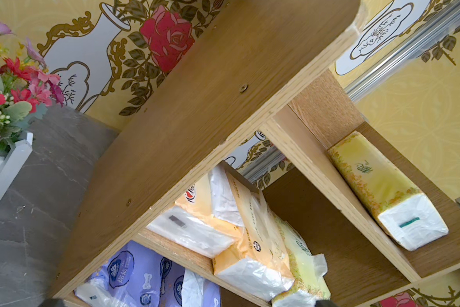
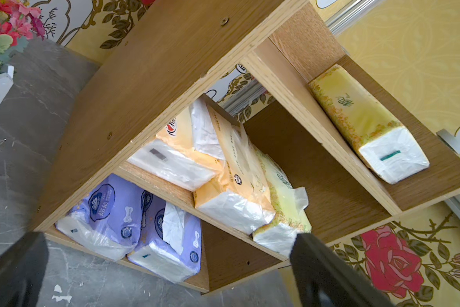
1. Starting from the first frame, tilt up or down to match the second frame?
down
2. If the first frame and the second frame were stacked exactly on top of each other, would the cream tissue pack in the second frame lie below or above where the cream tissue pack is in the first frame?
above
